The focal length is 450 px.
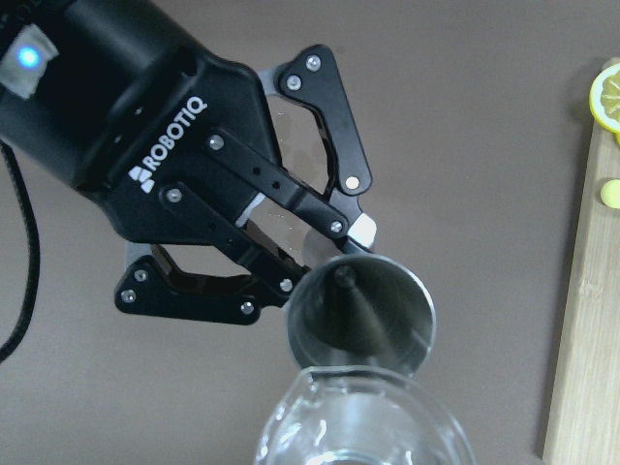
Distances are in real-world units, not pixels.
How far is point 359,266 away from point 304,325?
0.111 feet

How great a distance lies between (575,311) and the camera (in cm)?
34.7

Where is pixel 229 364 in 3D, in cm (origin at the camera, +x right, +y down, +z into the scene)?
(-7.3, 11.9, 39.8)

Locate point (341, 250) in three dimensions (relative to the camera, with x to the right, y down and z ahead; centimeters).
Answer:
(1.3, 0.8, 18.6)

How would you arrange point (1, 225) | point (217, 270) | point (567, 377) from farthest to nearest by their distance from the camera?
point (1, 225), point (217, 270), point (567, 377)

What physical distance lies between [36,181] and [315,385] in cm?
41.4

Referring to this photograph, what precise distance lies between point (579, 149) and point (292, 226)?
24.8 centimetres

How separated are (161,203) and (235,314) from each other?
53mm

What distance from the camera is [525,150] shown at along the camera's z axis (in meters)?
0.37

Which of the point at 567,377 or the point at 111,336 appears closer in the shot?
the point at 567,377

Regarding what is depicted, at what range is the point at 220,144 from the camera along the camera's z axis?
16.5cm

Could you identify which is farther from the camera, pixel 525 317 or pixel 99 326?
pixel 99 326

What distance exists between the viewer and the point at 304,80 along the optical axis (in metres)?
0.16

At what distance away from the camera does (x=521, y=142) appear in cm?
37.5

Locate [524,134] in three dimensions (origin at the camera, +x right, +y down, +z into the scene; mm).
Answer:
(179, -81, 375)

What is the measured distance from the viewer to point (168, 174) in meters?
0.17

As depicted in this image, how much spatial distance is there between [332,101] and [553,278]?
0.948ft

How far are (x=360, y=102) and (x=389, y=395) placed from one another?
309 millimetres

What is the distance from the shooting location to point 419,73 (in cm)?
39.0

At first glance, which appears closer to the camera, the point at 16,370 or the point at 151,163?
the point at 151,163

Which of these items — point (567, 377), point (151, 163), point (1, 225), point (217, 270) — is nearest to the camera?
point (151, 163)

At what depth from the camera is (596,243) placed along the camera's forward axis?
0.35 m

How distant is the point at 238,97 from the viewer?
6.49 inches
